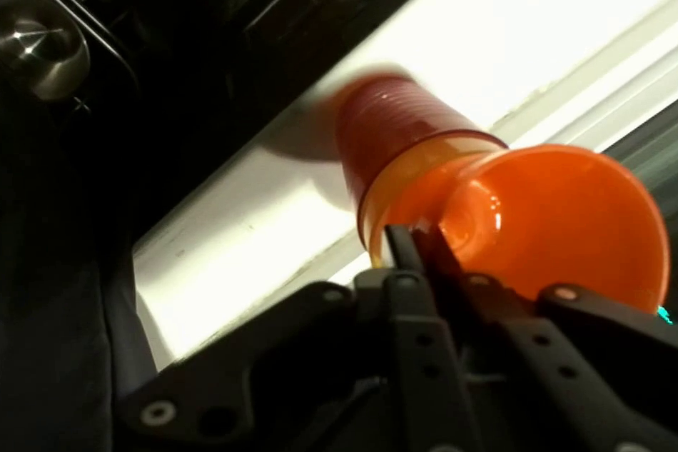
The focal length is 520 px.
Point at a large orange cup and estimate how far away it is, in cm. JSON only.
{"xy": [543, 217], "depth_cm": 19.6}
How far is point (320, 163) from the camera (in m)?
0.312
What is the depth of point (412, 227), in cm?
17.3
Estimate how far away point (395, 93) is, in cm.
25.8
